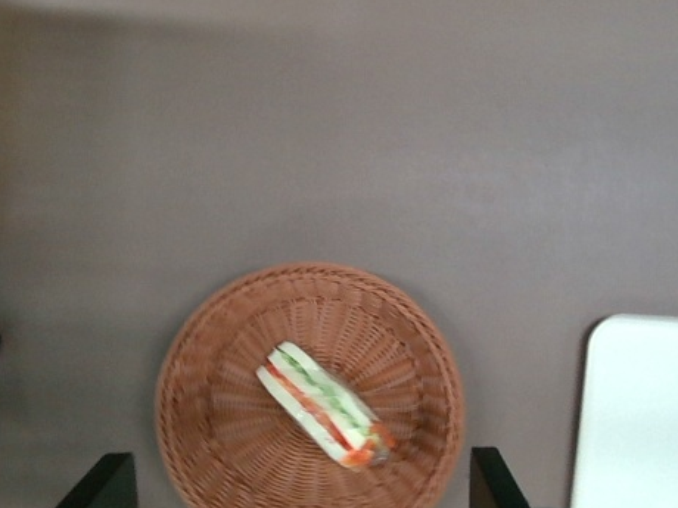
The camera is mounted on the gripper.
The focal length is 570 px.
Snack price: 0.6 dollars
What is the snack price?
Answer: 0.6 dollars
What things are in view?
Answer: A sandwich, a woven basket, a white round-cornered object and two dark gripper fingers are in view.
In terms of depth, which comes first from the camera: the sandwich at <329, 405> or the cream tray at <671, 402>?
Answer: sandwich
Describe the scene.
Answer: A round reddish-brown woven basket sits on a plain grey surface with a wrapped sandwich inside it. Part of a white, round-cornered object is visible at the right edge. Two dark gripper fingers show at the bottom of the view.
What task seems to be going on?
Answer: Picking or placing a sandwich
